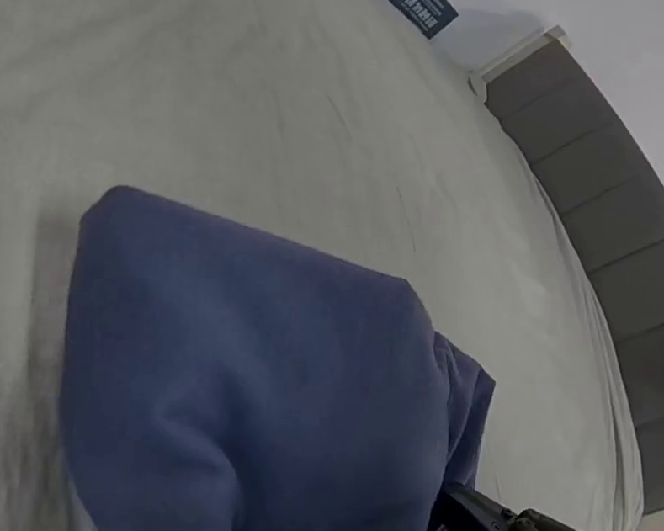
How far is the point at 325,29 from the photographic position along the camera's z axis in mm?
439

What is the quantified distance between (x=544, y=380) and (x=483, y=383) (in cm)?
36.4

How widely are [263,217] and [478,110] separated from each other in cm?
94.6

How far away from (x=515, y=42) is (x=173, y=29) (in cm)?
134.3

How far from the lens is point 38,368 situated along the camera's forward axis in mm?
103

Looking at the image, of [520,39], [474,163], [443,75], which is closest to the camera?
[474,163]

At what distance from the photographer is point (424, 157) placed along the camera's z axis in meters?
0.47

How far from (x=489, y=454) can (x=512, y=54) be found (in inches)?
49.80

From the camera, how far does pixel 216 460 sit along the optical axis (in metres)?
0.10

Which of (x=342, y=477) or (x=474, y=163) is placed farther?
(x=474, y=163)

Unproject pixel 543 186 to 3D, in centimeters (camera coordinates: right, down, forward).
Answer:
(50.3, -19.3, 108.2)

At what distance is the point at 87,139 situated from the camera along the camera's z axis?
0.15 metres

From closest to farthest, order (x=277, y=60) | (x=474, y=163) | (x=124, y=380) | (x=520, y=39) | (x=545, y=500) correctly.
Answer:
(x=124, y=380), (x=277, y=60), (x=545, y=500), (x=474, y=163), (x=520, y=39)

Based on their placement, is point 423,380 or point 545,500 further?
point 545,500

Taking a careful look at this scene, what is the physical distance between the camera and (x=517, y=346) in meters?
0.47

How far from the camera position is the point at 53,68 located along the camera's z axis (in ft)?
0.49

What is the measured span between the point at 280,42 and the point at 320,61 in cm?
5.0

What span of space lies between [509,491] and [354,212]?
235mm

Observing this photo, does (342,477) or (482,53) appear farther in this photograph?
(482,53)

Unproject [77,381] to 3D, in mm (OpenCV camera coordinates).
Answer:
(-54, 24, 90)

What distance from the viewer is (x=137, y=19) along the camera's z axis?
0.21 metres

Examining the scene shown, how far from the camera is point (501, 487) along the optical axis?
1.042 feet

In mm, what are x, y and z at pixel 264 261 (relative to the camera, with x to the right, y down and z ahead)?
(-17, -1, 118)
